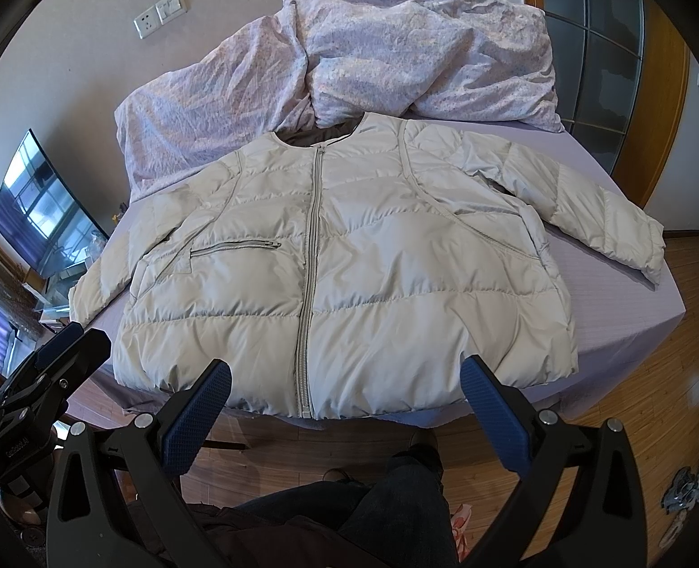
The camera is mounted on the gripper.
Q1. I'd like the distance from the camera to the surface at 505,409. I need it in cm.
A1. 7.1 cm.

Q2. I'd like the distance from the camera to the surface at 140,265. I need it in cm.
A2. 35.0 cm.

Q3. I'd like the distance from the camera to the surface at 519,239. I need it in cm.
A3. 26.6 cm.

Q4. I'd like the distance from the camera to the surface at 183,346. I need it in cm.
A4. 24.3 cm.

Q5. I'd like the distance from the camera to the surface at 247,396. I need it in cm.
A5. 22.8 cm.

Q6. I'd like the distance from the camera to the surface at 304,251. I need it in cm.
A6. 31.0 cm.

